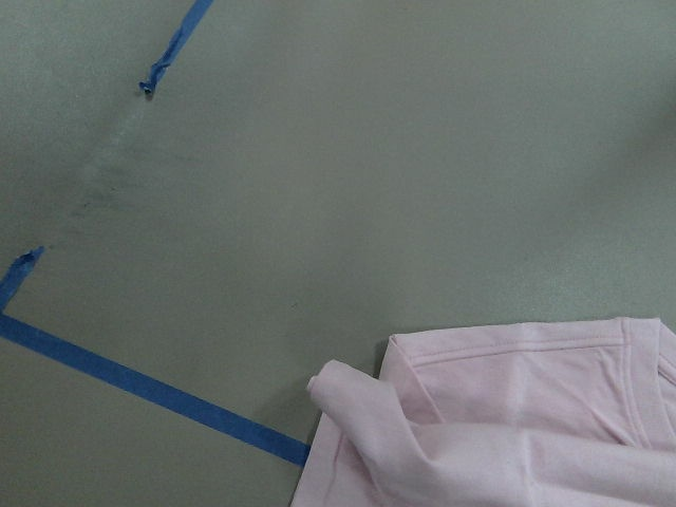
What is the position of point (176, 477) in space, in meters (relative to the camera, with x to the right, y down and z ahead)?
(-0.074, 0.101, 0.224)

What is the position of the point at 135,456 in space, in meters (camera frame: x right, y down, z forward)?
(-0.093, 0.092, 0.225)

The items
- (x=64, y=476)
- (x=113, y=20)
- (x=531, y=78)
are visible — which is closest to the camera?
(x=64, y=476)

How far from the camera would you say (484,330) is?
0.26 metres

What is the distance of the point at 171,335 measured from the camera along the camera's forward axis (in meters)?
0.24

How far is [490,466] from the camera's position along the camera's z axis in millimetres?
227

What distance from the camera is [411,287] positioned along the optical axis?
0.879 ft

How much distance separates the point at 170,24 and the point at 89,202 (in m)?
0.13

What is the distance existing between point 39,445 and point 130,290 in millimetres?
80

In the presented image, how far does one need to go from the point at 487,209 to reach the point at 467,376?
99mm

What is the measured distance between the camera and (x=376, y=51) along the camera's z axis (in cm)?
32.1

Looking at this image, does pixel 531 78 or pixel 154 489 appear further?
pixel 531 78

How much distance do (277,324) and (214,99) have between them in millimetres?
142

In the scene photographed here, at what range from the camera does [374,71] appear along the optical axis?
0.32 m

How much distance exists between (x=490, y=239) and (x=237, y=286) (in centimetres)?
14.5

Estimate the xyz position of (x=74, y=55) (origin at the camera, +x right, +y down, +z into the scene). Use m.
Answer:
(-0.159, -0.121, 0.295)

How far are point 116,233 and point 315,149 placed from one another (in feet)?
0.39

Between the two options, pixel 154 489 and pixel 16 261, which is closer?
pixel 154 489

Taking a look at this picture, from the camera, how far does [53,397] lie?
0.23 metres

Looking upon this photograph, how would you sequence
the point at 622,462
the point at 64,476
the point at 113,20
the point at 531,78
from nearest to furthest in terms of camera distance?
the point at 64,476 < the point at 622,462 < the point at 113,20 < the point at 531,78

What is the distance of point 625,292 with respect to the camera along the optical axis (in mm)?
281

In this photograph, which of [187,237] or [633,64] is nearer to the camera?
[187,237]

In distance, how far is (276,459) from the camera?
0.23m
